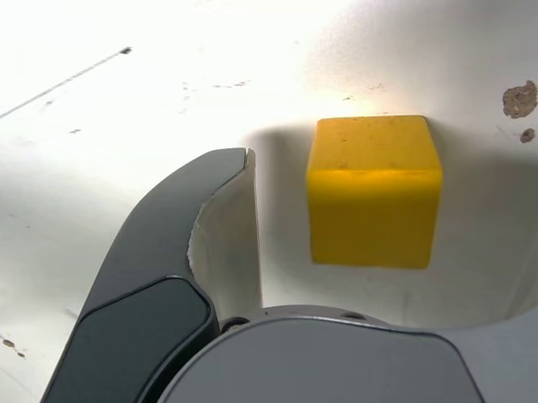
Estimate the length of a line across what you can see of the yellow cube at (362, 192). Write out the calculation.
Physical size ≈ 3.5 cm
Opposite edges: (307, 192), (440, 192)
Size in the image = 440 - 307 = 133 px
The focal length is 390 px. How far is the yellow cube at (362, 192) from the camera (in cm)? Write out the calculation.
Depth = focal length × physical size / size in the image = 390 × 3.5 / 133 = 10.3 cm
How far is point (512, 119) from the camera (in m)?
0.137
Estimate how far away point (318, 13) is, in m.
0.132
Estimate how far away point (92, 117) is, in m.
0.178
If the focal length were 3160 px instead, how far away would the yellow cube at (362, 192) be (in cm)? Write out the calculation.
Depth = focal length × physical size / size in the image = 3160 × 3.5 / 133 = 83.2 cm
